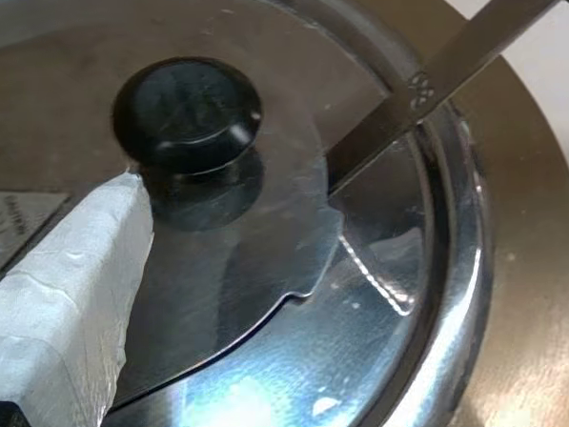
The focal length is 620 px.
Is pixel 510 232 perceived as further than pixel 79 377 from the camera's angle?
Yes

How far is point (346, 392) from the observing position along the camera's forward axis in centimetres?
16.3

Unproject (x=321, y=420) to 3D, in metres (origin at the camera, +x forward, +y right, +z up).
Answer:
(0.158, 0.010, -0.054)

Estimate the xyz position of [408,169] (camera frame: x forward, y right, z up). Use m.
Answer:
(0.206, 0.042, 0.015)

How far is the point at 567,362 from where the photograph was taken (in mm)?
169

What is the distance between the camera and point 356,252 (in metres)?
0.189

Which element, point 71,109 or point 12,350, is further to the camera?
point 71,109

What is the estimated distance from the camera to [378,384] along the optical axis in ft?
0.535

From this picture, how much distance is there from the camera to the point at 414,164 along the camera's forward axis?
8.13 inches

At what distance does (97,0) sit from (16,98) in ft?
0.174

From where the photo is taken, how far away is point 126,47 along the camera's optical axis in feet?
0.756

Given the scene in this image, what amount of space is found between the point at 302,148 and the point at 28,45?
0.350 feet

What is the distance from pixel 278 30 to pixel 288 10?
0.48 inches

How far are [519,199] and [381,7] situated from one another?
0.321 feet

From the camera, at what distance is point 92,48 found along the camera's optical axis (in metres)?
0.230

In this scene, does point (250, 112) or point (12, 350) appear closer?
point (12, 350)

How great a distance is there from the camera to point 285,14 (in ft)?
0.798

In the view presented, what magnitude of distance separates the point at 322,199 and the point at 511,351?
74 millimetres

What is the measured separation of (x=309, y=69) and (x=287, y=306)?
95 mm

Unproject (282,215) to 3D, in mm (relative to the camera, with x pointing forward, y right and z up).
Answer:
(196, 0, -1)

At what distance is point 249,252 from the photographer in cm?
18.9
